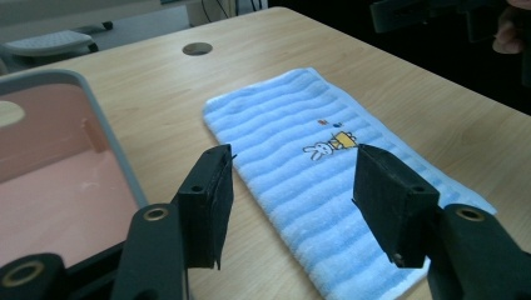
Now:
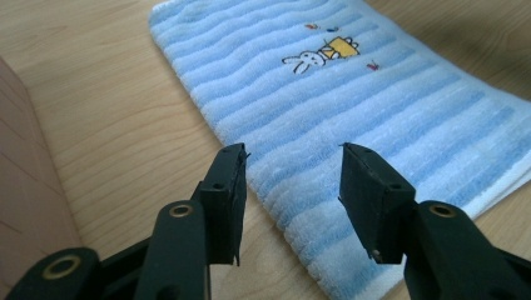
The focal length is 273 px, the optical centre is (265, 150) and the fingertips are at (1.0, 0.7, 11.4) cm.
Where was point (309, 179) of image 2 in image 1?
[325, 238]
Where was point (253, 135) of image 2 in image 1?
[286, 205]
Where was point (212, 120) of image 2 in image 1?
[256, 193]
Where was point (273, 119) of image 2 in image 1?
[299, 194]
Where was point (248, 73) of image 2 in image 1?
[279, 157]
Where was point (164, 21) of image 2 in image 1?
[215, 111]
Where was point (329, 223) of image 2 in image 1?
[339, 268]
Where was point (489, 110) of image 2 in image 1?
[444, 193]
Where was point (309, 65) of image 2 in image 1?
[322, 154]
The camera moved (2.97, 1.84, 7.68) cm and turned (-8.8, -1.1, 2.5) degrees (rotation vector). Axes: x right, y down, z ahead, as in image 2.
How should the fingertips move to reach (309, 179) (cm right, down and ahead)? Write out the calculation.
Same point in image 1: (325, 238)
Lens distortion: small
With the camera's turn undone = (325, 238) rotated by (8.8, 1.1, -2.5) degrees = (331, 191)
Shift in x = 331 - 309 = 22 px
Pixels from centre = 331 - 265 = 66 px
Depth = (focal length * move right - pixels from centre * move ahead) / shift = (273 * 2.97 - 66 * 7.68) / 22 = (810.81 - 506.88) / 22 = 303.93 / 22 = 13.8 cm
Right of the camera = (x - centre x) * depth / focal length = (309 - 265) * 13.8 / 273 = 2.2 cm
Down from the camera = (y - centre y) * depth / focal length = (179 - 150) * 13.8 / 273 = 1.5 cm
Offset = (right, down, depth) - fingertips = (2.2, 1.5, 13.8) - (1.0, 0.7, 11.4) = (1.2, 0.8, 2.4) cm
Between the fingers? no
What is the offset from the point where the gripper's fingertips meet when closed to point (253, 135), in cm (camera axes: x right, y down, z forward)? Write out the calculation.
Same point in image 1: (286, 205)
Lens distortion: small
With the camera's turn undone = (286, 205) rotated by (8.8, 1.1, -2.5) degrees = (292, 161)
Shift in x = 292 - 253 = 39 px
Pixels from centre = 292 - 265 = 27 px
Depth = (focal length * move right - pixels from centre * move ahead) / shift = (273 * 2.97 - 27 * 7.68) / 39 = (810.81 - 207.36) / 39 = 603.45 / 39 = 15.5 cm
Right of the camera = (x - centre x) * depth / focal length = (253 - 265) * 15.5 / 273 = -0.7 cm
Down from the camera = (y - centre y) * depth / focal length = (135 - 150) * 15.5 / 273 = -0.9 cm
Offset = (right, down, depth) - fingertips = (-0.7, -0.9, 15.5) - (1.0, 0.7, 11.4) = (-1.7, -1.6, 4.1) cm
Between the fingers? no
